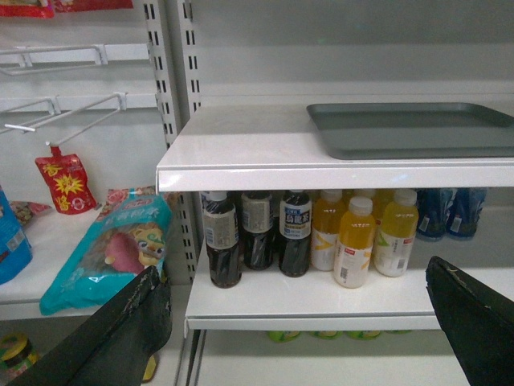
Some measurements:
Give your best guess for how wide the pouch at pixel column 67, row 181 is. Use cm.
In reality, the pouch at pixel column 67, row 181 is 9.4 cm wide.
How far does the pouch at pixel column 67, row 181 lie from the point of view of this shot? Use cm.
Relative to the camera, the pouch at pixel column 67, row 181 sits at a depth of 77.6 cm.
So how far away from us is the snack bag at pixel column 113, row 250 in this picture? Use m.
From where the picture was taken, the snack bag at pixel column 113, row 250 is about 0.609 m away.
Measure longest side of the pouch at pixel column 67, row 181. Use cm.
The true length of the pouch at pixel column 67, row 181, not its pixel size, is 17.4 cm.
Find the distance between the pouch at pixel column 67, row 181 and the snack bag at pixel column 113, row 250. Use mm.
As the crow flies, the pouch at pixel column 67, row 181 to the snack bag at pixel column 113, row 250 is 289 mm.
